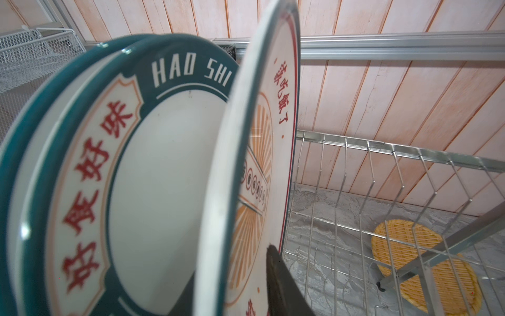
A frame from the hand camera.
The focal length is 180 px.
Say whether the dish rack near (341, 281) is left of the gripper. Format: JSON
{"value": false}
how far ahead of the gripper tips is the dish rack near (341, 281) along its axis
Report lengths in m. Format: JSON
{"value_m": 0.165}
